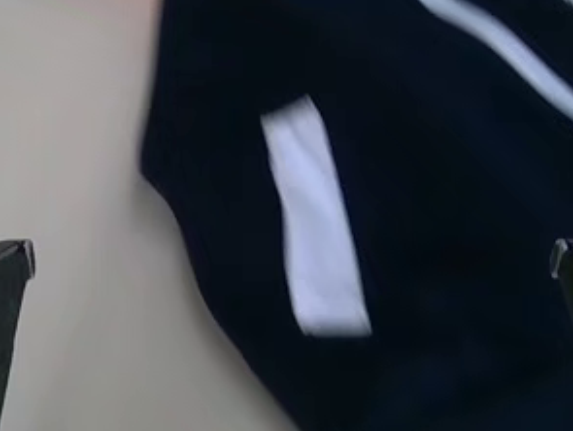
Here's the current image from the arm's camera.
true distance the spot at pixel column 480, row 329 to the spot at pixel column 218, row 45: 6.2 inches.
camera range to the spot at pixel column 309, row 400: 9.2 inches.
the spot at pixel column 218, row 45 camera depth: 12.5 inches.
